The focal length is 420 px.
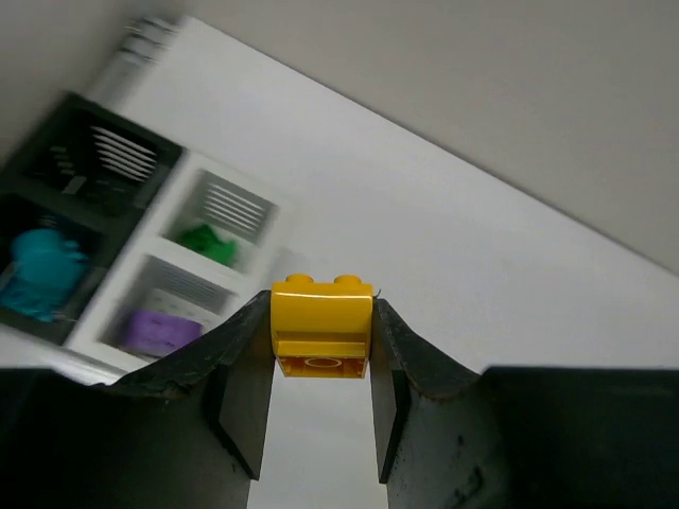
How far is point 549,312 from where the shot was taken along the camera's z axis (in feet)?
2.065

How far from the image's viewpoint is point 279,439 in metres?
0.436

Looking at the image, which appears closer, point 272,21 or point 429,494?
point 429,494

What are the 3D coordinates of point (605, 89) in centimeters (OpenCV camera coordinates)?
(32.8, -20.8, 50.8)

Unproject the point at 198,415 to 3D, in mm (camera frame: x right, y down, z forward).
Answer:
(-22, 25, 66)

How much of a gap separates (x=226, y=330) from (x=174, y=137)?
471mm

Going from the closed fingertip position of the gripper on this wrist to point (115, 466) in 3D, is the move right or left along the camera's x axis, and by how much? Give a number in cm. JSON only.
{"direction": "left", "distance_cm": 2.0}

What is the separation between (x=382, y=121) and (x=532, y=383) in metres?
0.651

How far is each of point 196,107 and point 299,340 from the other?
48.8 centimetres

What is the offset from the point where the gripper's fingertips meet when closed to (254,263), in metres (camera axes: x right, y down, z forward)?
(-0.067, -0.012, 0.206)

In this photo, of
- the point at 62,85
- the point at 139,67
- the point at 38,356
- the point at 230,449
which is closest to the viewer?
the point at 230,449

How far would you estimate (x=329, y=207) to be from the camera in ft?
1.818

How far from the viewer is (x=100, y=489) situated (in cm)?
4.6

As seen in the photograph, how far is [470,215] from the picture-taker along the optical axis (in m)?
0.640

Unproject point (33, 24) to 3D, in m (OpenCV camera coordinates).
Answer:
(-0.300, -0.229, 0.405)

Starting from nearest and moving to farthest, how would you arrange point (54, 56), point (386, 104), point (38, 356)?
1. point (38, 356)
2. point (54, 56)
3. point (386, 104)

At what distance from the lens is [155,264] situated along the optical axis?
0.339 meters

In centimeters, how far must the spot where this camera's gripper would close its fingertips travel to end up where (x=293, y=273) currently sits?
35.9

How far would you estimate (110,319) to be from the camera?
30.9 centimetres

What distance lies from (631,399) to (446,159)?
2.194 ft

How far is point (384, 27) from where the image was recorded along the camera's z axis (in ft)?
1.683

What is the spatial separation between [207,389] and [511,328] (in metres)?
0.593

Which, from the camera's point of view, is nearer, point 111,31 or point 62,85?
point 62,85

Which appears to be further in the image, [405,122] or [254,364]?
[405,122]

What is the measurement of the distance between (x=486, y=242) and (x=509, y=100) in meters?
0.203

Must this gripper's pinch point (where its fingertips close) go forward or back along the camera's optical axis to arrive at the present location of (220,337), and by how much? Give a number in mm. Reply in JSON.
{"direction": "back", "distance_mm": 49}

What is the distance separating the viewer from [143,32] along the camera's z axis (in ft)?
1.857
